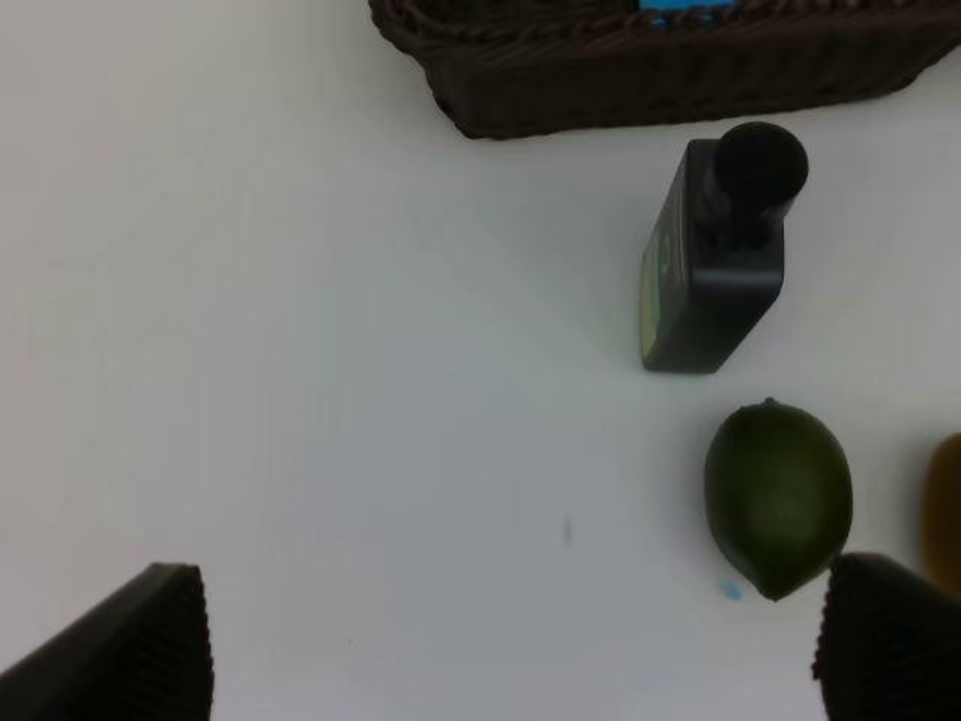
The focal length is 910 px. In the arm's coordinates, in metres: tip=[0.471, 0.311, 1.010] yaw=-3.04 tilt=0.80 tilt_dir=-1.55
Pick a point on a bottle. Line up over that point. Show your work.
Bottle: at (719, 248)
Going straight down, the gripper lands at: (440, 695)
Error right in the image ≈ 0.095 m
Error up in the image ≈ 0.146 m
Image right, in the arm's axes = (cos(yaw), sin(yaw)) = (cos(-3.04), sin(-3.04)) = (-0.995, -0.101)
Image up, in the arm's axes = (-sin(yaw), cos(yaw)) = (0.101, -0.995)
Move = error right × image right + error up × image up = 0.095 × (-0.995, -0.101) + 0.146 × (0.101, -0.995) = (-0.080, -0.155) m
Goal = tip + move = (0.471, 0.311) + (-0.080, -0.155) = (0.391, 0.156) m
Length of the move = √((-0.080)² + (-0.155)²) = 0.174 m
Lined up already (within 0.02 m)? 0.174 ≥ 0.02, so no
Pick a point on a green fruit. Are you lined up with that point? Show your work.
Green fruit: at (780, 497)
Going straight down, the gripper lands at: (440, 695)
Error right in the image ≈ 0.132 m
Error up in the image ≈ 0.070 m
Image right, in the arm's axes = (cos(yaw), sin(yaw)) = (cos(-3.04), sin(-3.04)) = (-0.995, -0.101)
Image up, in the arm's axes = (-sin(yaw), cos(yaw)) = (0.101, -0.995)
Move = error right × image right + error up × image up = 0.132 × (-0.995, -0.101) + 0.070 × (0.101, -0.995) = (-0.124, -0.083) m
Goal = tip + move = (0.471, 0.311) + (-0.124, -0.083) = (0.347, 0.228) m
Length of the move = √((-0.124)² + (-0.083)²) = 0.149 m
Lined up (within 0.02 m)? 0.149 ≥ 0.02, so no
